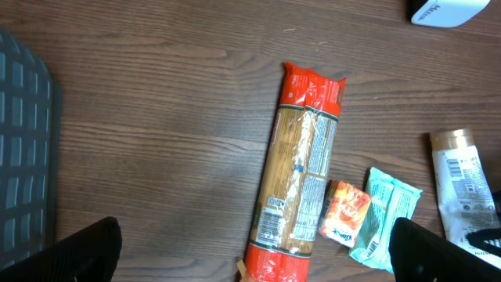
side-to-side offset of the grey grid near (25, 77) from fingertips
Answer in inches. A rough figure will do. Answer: Left by 9 in
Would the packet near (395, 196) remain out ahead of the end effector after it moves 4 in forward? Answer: Yep
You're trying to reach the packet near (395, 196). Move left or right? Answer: Right
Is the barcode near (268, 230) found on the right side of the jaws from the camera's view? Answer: Yep
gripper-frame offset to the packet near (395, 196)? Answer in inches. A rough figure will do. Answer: Right by 8 in, down by 6 in, forward by 8 in
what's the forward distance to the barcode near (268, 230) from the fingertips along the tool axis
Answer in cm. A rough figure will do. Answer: Around 16 cm
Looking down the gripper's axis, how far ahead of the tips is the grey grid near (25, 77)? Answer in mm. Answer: Around 182 mm
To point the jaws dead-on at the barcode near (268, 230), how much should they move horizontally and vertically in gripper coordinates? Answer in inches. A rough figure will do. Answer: Right by 1 in, down by 7 in
